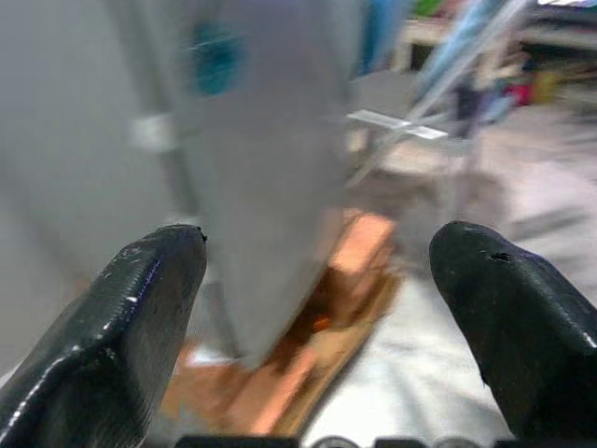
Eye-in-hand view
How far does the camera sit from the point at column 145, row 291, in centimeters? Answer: 6.5 cm
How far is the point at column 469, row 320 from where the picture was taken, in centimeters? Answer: 8.5 cm
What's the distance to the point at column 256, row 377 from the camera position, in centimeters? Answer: 81.0 cm
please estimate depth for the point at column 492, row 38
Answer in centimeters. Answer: 74.6 cm
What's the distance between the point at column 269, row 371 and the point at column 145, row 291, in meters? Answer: 0.818 m
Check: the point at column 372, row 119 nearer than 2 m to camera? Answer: yes
